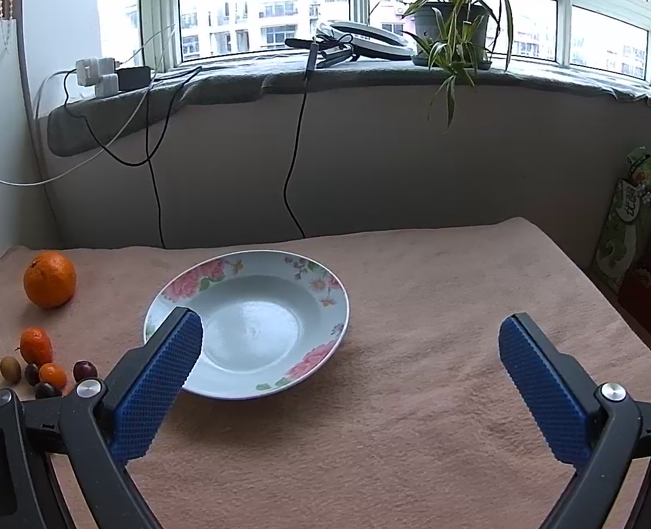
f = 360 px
**Question:** What's farther from the viewpoint: the point at (256, 40) or the point at (603, 262)? Reply in plain English.
**Answer:** The point at (256, 40) is the more distant one.

**Question:** How far from the camera would you say the point at (449, 14) is? Reply in plain English.
**Answer:** Estimated at 0.387 m.

**Question:** Depth comparison between the point at (605, 61) and the point at (312, 111): which is farther? Reply in plain English.
**Answer:** The point at (605, 61) is more distant.

**Question:** Tell me how far into the scene the point at (280, 473) sits, measured from the camera. Reply in plain English.
**Answer:** 0.203 m from the camera.

**Question:** Say the depth of the point at (499, 69). Reply in plain English.
**Answer:** Roughly 0.467 m.

**Question:** Compute the norm of the vector from the point at (280, 473) to the point at (256, 40). Reply in plain English.
**Answer:** Close to 1.318 m.

